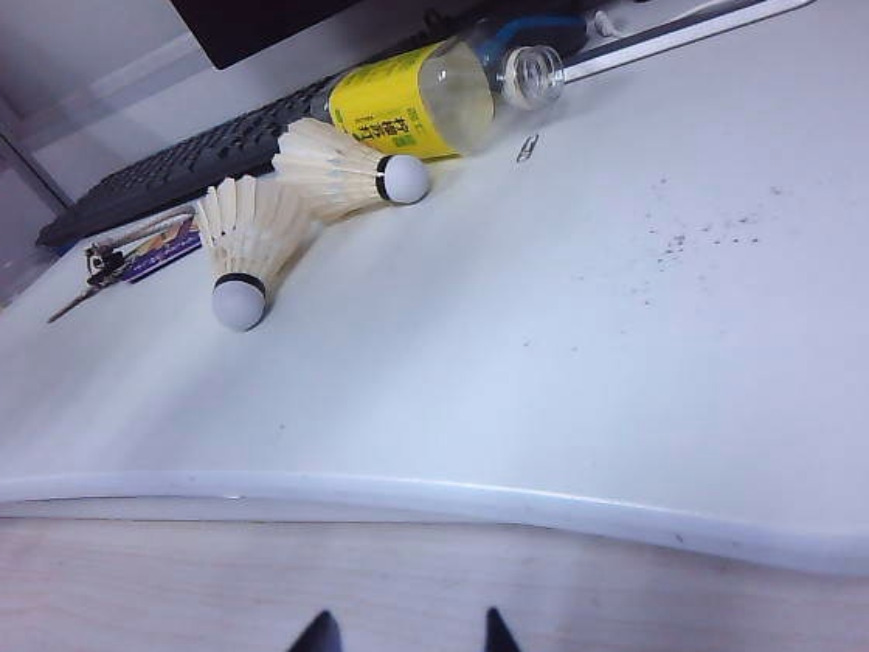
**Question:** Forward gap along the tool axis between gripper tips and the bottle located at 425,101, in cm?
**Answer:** 34.9 cm

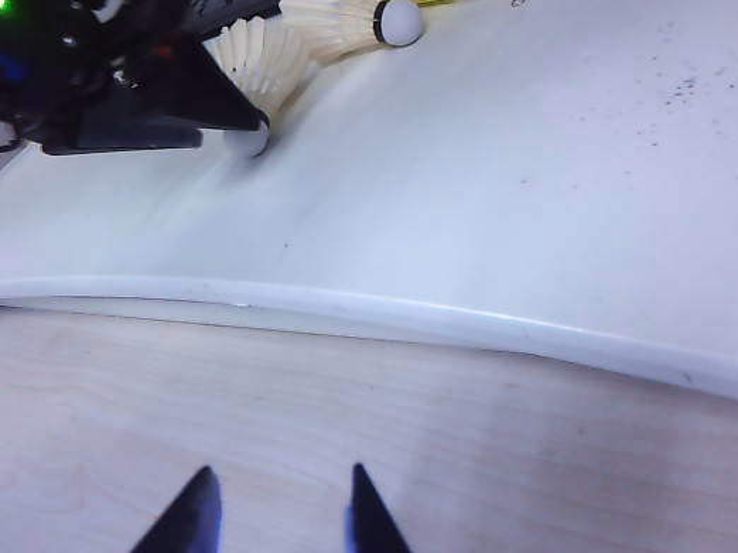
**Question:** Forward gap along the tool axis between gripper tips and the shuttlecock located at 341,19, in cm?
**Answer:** 34.1 cm

